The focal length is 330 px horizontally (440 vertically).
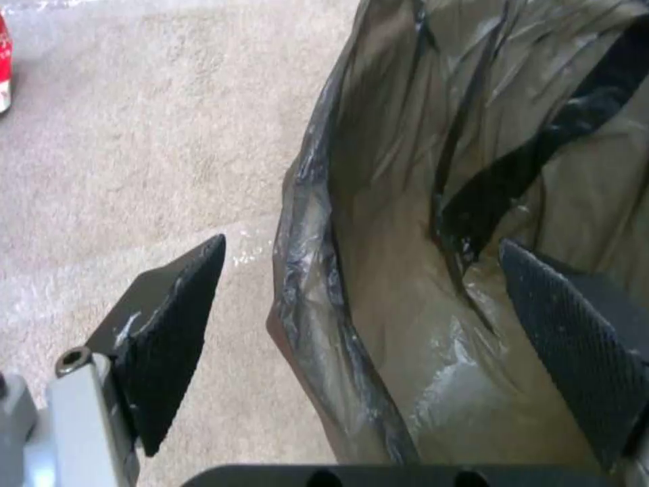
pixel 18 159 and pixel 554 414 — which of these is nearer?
pixel 554 414

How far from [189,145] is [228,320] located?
19.0 centimetres

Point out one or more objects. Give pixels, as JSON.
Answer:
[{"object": "trash can", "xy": [304, 270]}]

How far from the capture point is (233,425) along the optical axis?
0.306 meters

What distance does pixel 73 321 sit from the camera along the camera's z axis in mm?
333

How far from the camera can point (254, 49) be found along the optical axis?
50.4cm

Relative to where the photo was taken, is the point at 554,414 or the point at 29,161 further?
the point at 29,161

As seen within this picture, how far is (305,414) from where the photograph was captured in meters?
0.313

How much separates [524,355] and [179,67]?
20.30 inches

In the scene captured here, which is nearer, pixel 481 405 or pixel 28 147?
pixel 481 405

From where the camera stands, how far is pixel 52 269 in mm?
351

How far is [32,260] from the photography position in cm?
35.4

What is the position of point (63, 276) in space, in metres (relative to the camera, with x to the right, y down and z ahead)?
(-0.275, 0.023, 0.349)

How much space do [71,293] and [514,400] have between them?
45.6 cm

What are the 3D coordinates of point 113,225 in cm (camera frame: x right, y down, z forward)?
(-23.7, -2.0, 37.5)

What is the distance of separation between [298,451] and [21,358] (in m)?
0.278

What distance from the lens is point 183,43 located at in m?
0.497

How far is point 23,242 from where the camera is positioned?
0.360 meters
